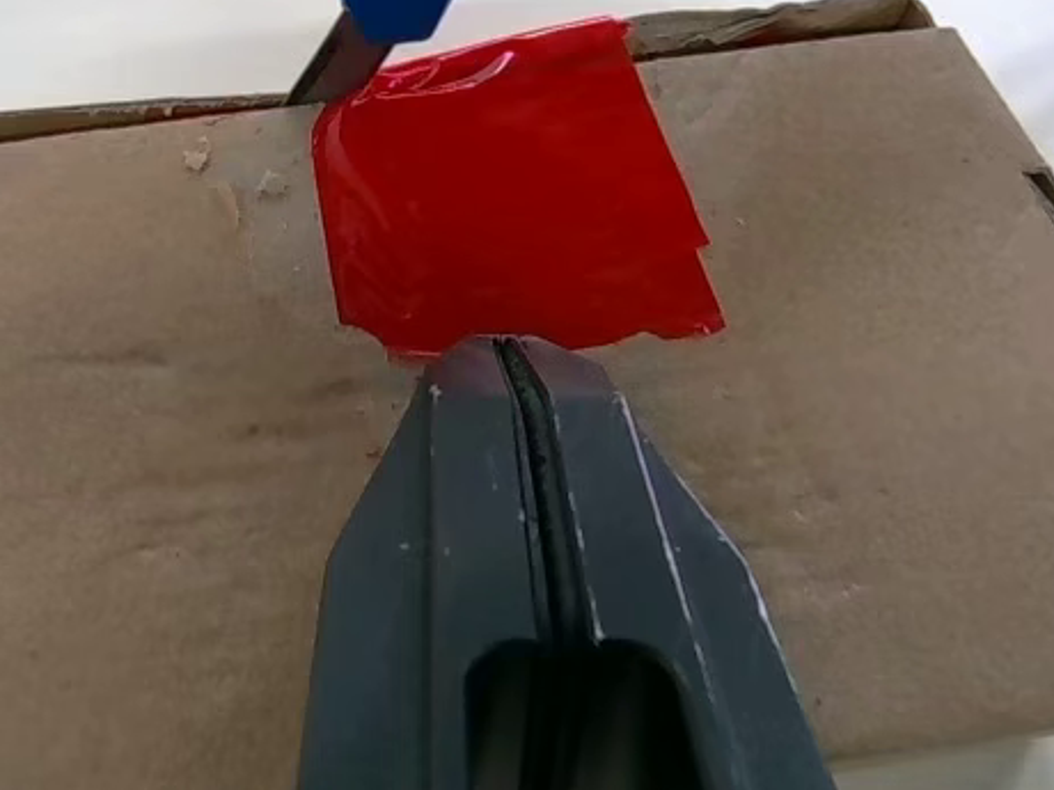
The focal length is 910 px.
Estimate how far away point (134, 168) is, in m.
0.119
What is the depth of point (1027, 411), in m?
0.098
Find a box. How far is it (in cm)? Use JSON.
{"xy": [134, 422], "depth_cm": 10.0}
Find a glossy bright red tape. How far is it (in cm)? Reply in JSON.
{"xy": [500, 184], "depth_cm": 11.1}
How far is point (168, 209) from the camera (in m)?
0.115
